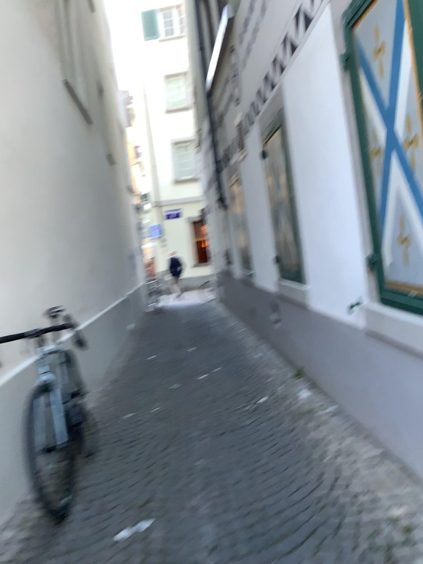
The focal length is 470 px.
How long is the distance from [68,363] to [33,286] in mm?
736

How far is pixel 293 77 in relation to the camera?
3.43 meters

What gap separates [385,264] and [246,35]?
11.1 ft

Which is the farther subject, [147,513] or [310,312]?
[310,312]

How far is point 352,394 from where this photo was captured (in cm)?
305

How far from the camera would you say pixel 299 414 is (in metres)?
3.52

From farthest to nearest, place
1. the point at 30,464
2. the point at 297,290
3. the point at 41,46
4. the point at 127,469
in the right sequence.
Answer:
the point at 41,46, the point at 297,290, the point at 127,469, the point at 30,464

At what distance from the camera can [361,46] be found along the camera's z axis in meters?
2.22

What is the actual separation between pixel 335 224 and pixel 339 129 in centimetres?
61

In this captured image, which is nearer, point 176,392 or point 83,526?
point 83,526

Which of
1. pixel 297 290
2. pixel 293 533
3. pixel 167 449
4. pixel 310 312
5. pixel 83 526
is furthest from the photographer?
pixel 297 290

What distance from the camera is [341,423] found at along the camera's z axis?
126 inches

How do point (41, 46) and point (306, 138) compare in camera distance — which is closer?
point (306, 138)

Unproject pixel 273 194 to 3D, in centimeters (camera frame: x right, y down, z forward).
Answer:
(61, -80, 455)

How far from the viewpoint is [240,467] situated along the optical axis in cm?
282

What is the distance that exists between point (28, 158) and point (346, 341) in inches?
107

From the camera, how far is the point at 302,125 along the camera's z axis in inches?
132

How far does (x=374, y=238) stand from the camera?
2.41m

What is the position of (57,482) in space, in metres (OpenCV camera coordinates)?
(-0.87, 1.17, 2.66)

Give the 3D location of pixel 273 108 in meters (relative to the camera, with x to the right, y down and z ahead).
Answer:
(0.56, -1.51, 4.22)

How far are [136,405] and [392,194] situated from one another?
3.01m

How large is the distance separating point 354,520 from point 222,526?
0.61m

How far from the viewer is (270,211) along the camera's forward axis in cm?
471
